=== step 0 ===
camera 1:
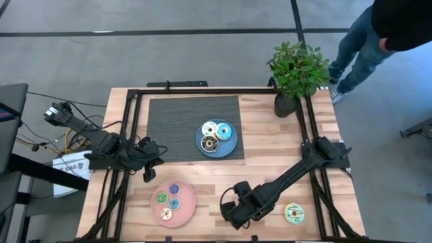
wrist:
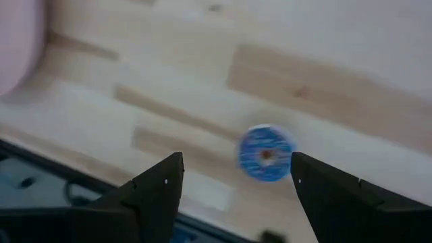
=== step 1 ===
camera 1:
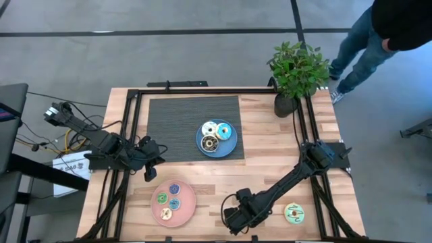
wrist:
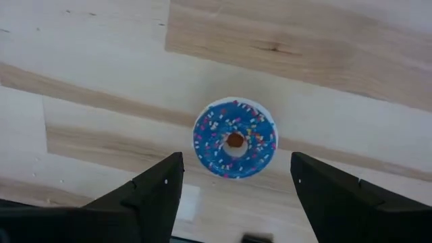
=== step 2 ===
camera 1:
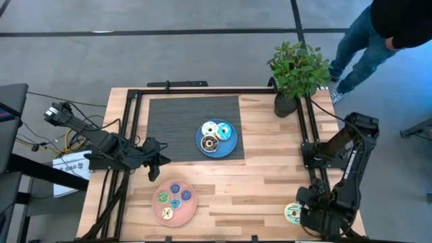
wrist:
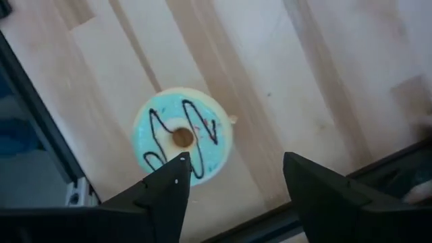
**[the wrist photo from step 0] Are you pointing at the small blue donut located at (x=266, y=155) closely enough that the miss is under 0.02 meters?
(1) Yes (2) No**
2

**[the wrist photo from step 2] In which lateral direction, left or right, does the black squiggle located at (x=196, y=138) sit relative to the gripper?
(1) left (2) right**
1

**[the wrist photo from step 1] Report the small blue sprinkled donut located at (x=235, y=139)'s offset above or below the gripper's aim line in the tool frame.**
Up by 0.004 meters

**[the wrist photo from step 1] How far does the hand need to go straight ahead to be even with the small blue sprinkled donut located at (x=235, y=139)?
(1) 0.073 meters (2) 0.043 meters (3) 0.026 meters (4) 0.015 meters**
4

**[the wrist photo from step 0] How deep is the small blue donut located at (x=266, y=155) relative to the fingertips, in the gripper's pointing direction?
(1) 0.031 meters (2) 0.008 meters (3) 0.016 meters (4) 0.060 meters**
4

